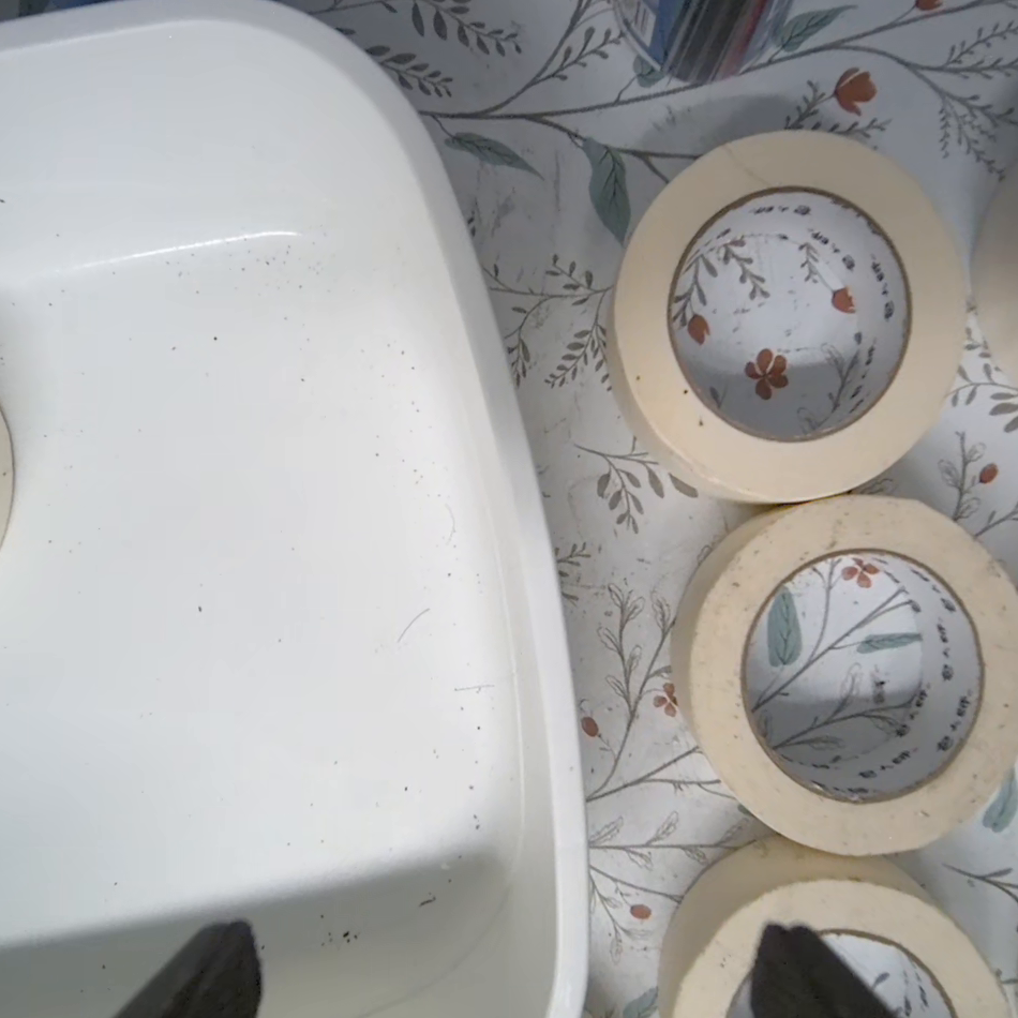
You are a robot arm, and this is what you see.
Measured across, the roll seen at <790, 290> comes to 11.8 cm.
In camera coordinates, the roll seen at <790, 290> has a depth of 28.2 cm.
